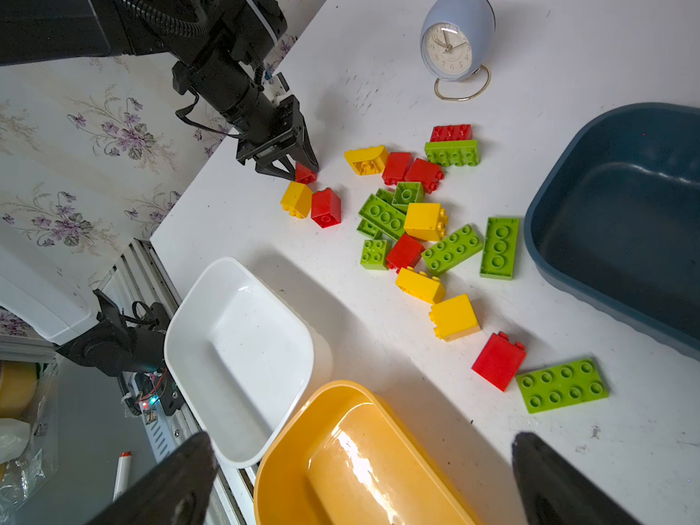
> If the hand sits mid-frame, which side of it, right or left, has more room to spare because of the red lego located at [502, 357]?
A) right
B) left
B
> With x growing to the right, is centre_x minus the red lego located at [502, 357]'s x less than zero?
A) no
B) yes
B
